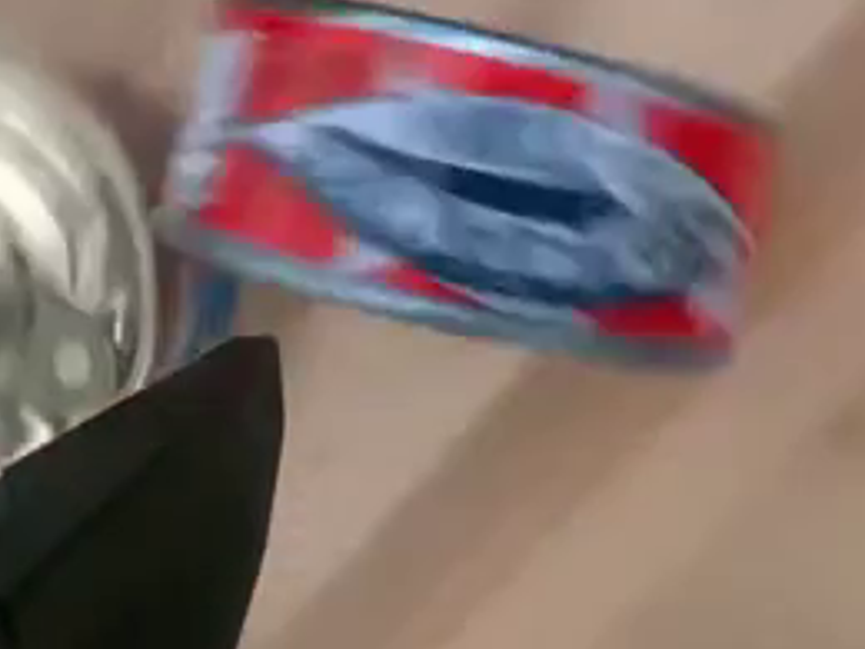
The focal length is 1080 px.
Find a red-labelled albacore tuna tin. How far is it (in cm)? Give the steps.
Pixel: (440, 171)
Opposite edges: (434, 325), (504, 34)
Size in pixels = √((504 - 434)² + (325 - 34)²) = 299 px
Physical size ≈ 3.5 cm
Distance = focal length × physical size / size in pixels = 1080 × 3.5 / 299 = 12.6 cm
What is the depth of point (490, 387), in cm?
21.3
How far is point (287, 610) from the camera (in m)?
0.222
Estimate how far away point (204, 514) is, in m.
0.085
